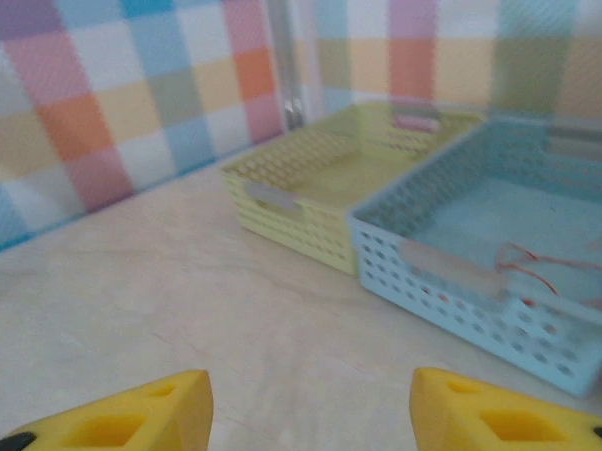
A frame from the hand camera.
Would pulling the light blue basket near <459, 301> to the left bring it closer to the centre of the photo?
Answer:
yes
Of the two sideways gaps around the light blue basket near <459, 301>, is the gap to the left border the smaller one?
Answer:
no
